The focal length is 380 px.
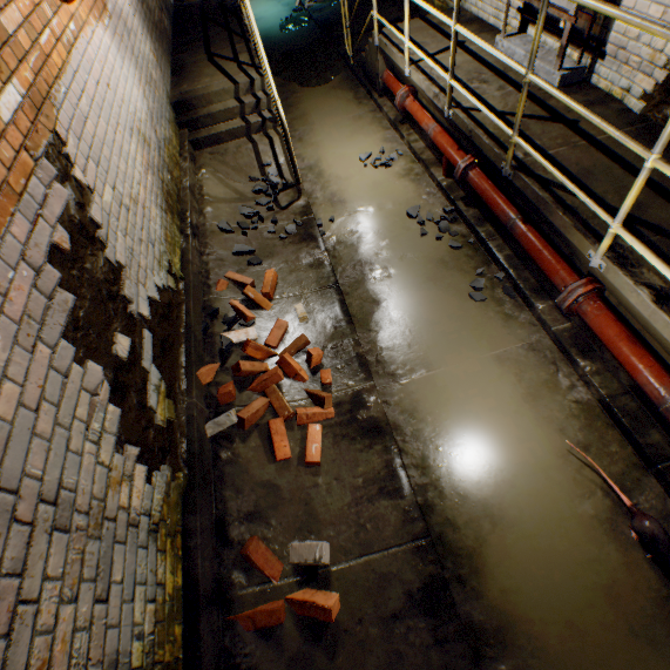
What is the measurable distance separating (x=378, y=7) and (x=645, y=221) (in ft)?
27.1

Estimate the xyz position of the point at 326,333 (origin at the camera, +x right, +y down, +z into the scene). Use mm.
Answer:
(-82, -13, 3676)

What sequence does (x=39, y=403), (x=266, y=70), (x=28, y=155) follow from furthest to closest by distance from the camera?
(x=266, y=70)
(x=28, y=155)
(x=39, y=403)

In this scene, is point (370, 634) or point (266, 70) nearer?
point (370, 634)

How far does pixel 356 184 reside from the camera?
5225 mm

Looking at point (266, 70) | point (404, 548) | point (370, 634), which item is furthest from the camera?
point (266, 70)

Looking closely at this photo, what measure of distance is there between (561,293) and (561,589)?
2121 millimetres

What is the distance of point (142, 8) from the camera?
210 inches

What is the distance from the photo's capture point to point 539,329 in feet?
11.5

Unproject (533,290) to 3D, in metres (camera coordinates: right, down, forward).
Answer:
(1.90, -0.43, 3.60)

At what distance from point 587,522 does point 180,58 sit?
27.5ft

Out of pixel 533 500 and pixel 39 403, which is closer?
pixel 39 403

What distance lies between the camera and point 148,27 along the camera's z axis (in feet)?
17.6

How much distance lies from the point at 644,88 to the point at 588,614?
14.0 ft

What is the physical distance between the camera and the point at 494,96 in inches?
160

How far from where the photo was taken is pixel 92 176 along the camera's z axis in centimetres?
243

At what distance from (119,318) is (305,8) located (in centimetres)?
1117

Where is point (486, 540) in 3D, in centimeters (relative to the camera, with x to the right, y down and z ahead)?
(105, 143, 263)

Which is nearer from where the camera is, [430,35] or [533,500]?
[533,500]

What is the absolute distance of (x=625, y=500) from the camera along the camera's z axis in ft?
8.29

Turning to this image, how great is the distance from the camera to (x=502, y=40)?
180 inches

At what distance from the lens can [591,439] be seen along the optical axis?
9.49 feet

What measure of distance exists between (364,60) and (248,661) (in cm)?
798
